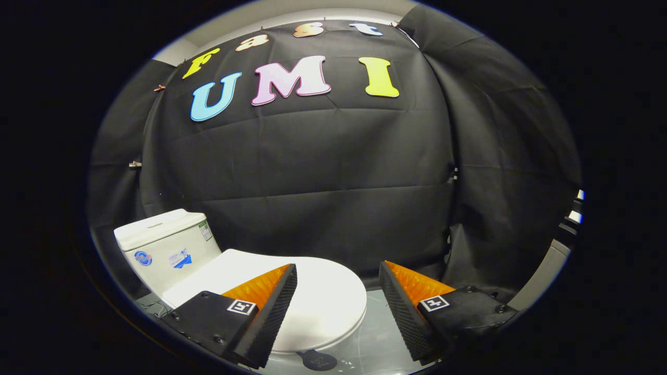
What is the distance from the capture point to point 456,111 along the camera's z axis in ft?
1.839

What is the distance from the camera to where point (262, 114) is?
24.23 inches

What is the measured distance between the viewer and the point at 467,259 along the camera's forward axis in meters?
0.597

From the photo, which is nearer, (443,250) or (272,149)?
(272,149)

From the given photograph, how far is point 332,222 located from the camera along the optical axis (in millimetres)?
738

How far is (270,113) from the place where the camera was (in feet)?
2.028

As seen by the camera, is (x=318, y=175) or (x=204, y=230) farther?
(x=318, y=175)

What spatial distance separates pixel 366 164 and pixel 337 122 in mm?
237

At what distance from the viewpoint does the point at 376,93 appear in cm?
61.4

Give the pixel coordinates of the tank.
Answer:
[167,248]

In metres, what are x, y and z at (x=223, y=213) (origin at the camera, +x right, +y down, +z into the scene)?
(-0.580, 0.137, 0.699)

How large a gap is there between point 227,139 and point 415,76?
0.995m

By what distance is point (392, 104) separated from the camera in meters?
0.631

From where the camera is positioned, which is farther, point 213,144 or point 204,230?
point 213,144

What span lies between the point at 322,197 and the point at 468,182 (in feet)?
2.278

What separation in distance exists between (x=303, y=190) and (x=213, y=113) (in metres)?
0.649

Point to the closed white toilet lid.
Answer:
(318,297)

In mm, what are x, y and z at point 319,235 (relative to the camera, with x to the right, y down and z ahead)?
(-88, 240, 745)

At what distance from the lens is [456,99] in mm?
528
